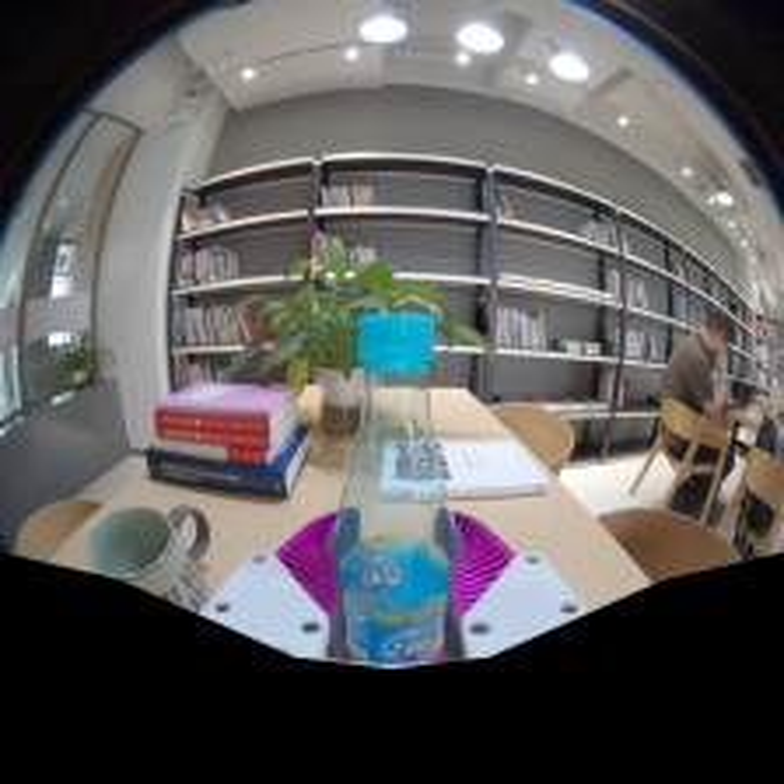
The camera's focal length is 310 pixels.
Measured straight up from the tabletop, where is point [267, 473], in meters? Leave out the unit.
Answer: 0.044
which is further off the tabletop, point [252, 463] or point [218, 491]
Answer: point [252, 463]
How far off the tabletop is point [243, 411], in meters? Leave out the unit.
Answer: 0.117
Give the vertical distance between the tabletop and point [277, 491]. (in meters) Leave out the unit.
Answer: 0.016
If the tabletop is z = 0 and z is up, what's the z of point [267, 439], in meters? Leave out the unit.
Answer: 0.084
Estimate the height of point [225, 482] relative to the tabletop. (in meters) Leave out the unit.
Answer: 0.022
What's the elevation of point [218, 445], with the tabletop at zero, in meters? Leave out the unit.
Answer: 0.071
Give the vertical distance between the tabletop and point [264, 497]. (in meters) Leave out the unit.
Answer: 0.000
